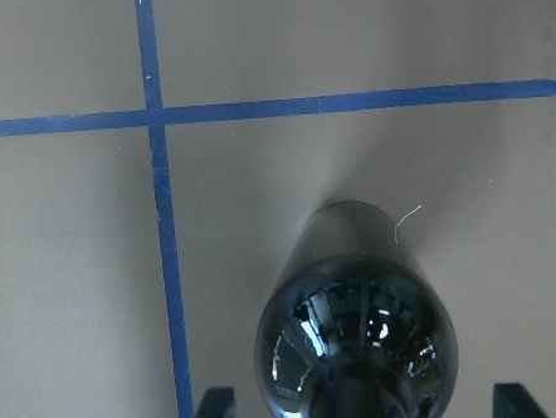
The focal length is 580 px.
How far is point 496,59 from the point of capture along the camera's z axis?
1.062ft

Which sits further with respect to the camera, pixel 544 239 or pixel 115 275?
pixel 115 275

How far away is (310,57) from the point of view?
1.102 feet

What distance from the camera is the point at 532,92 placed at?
0.324 metres

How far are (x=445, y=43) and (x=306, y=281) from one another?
0.627 feet

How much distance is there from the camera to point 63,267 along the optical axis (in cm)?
37.6

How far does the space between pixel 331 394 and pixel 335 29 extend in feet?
0.746

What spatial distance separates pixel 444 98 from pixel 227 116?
12.8cm

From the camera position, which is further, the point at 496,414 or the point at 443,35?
the point at 443,35

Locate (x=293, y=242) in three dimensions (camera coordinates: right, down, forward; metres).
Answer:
(0.010, 0.020, 0.355)

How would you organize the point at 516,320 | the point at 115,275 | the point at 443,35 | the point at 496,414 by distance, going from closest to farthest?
the point at 496,414 < the point at 443,35 < the point at 516,320 < the point at 115,275

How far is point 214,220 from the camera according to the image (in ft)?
1.179

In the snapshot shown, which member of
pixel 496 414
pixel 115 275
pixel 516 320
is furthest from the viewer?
pixel 115 275

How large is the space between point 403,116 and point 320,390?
0.666ft

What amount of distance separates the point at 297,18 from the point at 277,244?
13.5 cm

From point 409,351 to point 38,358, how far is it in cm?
28.5

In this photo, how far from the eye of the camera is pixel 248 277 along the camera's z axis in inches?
14.29

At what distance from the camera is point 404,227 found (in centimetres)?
34.6

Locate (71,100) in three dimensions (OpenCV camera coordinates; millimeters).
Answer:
(-123, -65, 357)

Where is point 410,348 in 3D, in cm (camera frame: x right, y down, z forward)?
(4.3, 4.5, 18.8)

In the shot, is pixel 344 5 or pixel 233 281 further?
pixel 233 281

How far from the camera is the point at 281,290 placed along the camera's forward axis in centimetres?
21.1

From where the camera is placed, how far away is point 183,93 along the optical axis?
1.143 ft
